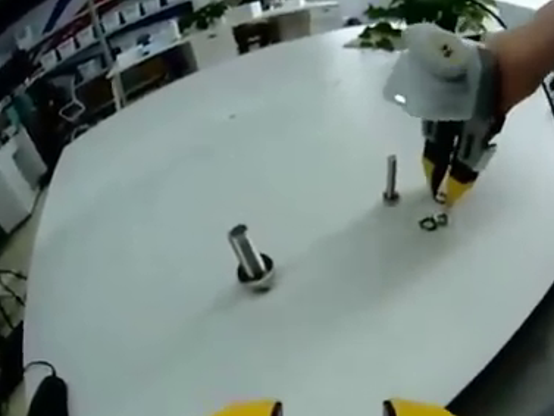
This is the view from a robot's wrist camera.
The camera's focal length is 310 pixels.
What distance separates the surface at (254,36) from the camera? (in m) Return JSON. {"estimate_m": 3.503}
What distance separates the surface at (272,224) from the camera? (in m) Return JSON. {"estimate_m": 0.349}
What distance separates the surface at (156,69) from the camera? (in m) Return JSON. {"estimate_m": 4.014}
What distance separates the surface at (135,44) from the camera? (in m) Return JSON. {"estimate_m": 4.151}
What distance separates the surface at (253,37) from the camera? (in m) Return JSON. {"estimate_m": 3.507}
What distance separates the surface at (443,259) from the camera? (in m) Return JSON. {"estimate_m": 0.263}
